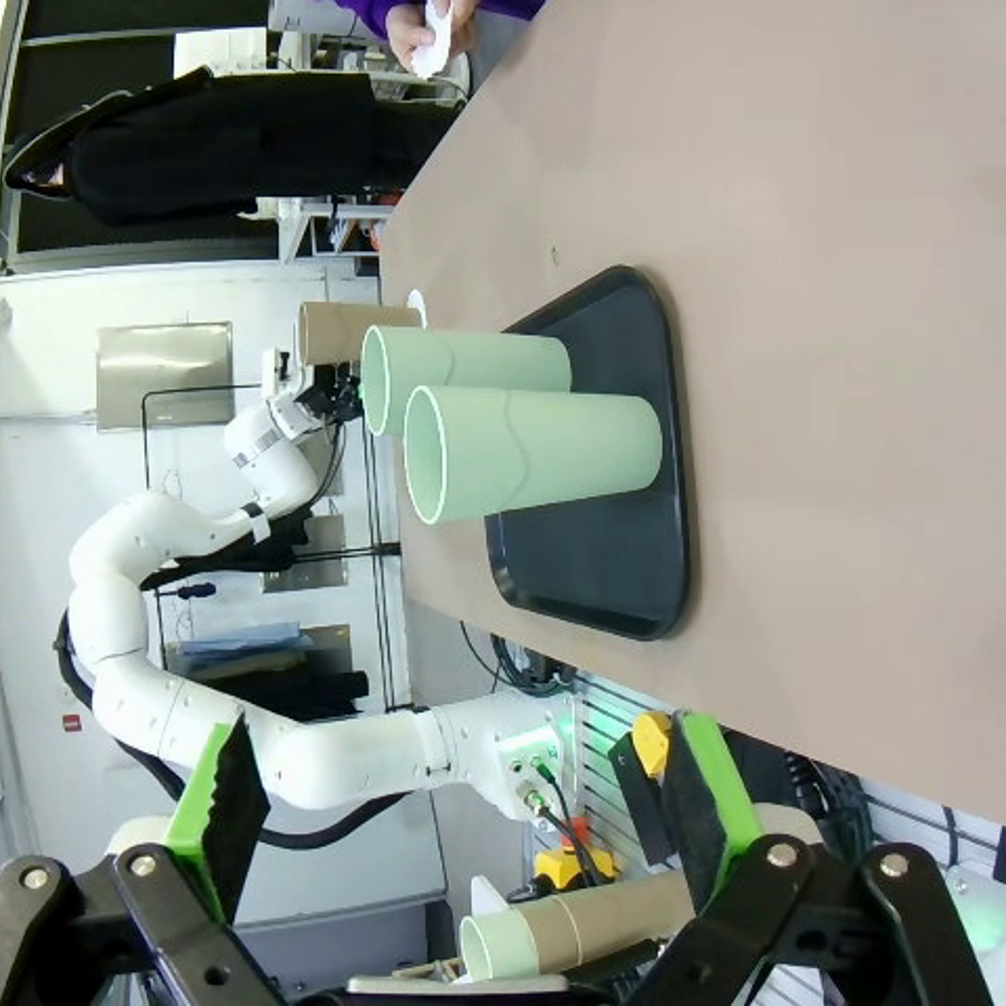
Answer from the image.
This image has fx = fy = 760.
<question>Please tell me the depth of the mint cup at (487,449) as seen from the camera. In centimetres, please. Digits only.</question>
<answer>44.5</answer>
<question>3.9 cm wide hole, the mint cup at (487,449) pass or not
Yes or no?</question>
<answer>No.</answer>
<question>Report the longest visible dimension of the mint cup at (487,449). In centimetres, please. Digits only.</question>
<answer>17.2</answer>
